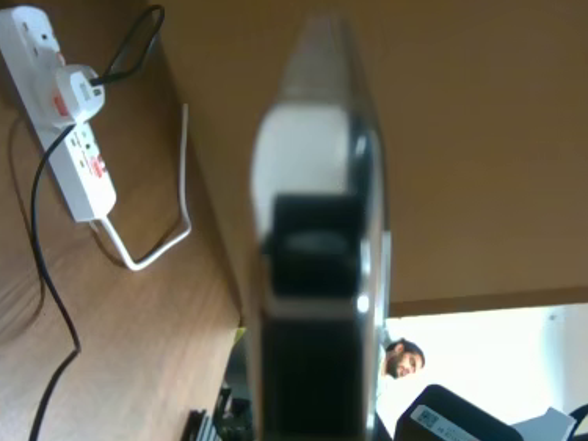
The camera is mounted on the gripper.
the surface at column 460, row 66 distance to camera:
79.4 centimeters
the surface at column 123, row 286 depth:
61.3 centimeters
the surface at column 541, row 46 depth from viewpoint:
76.4 centimeters
measured depth of the surface at column 464, row 338:
307.9 centimeters
nearer item, the surface at column 143, row 344 vs the surface at column 414, row 44:
the surface at column 143, row 344
depth to the surface at column 474, row 35:
77.2 centimeters
